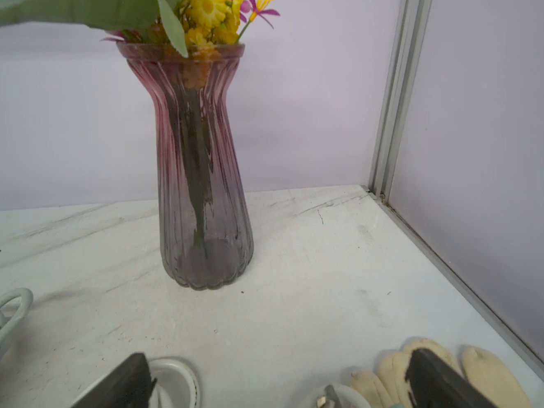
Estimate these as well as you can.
**Question:** What distance separates point 362,305 from the camera (centimetres)?
**Answer:** 28.4

**Question:** the depth at point 479,4 (centimetres)?
**Answer:** 32.9

**Question:** what's the real distance point 518,163 to point 140,37
(in centimetres)
**Answer:** 37.7

